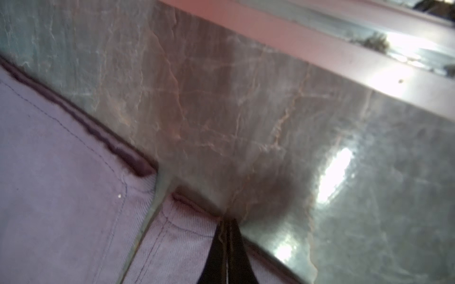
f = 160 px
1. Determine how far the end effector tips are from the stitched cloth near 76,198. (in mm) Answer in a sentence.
Distance from the claw tips to the stitched cloth near 76,198 is estimated at 127mm.
